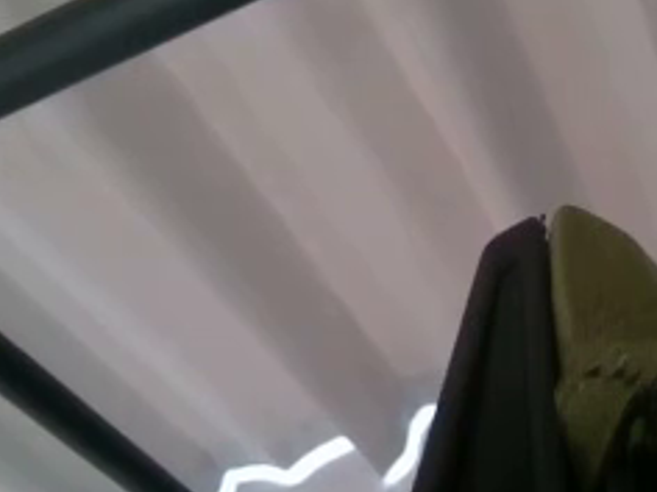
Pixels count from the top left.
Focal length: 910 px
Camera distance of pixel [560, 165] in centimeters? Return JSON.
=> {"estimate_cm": 122}
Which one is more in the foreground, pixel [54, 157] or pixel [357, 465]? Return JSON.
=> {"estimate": "pixel [54, 157]"}
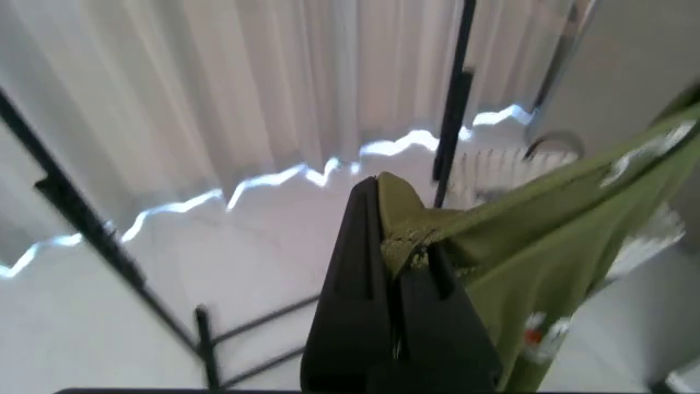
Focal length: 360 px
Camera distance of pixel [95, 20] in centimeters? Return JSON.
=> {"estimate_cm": 95}
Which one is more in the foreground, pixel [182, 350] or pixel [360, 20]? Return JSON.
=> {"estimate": "pixel [182, 350]"}
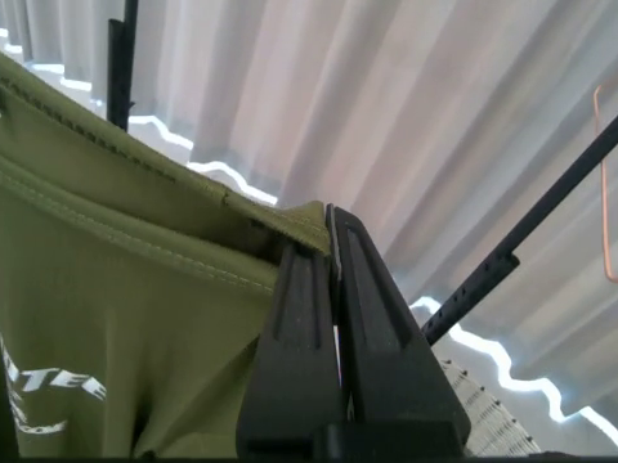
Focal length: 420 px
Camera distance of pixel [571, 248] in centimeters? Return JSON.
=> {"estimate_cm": 122}
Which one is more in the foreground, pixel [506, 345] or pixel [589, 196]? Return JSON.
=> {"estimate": "pixel [589, 196]"}
